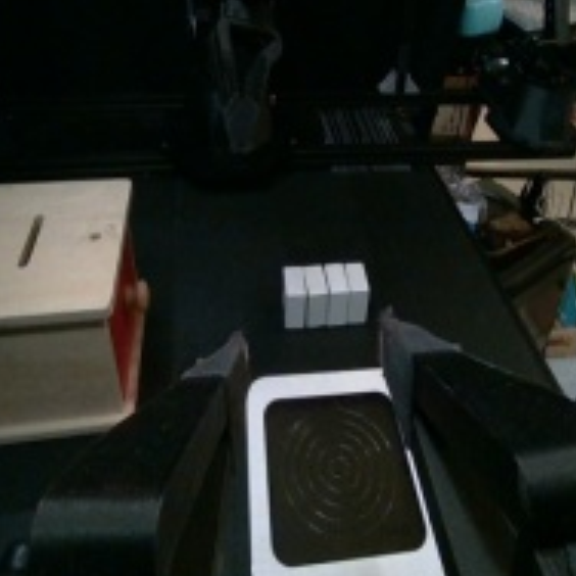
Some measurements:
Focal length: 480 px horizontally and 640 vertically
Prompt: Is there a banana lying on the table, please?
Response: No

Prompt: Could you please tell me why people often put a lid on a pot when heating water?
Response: A lid keeps the heat in, so the water boils sooner.

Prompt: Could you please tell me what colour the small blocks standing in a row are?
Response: White

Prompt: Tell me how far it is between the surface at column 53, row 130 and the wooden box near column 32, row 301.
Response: 49.3 centimeters

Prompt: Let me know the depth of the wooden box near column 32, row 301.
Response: 37.5 centimeters

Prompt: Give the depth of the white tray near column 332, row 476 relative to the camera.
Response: 37.9 centimeters

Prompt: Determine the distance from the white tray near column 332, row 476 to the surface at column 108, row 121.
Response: 63.7 centimeters

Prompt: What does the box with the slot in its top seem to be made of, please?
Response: Wood

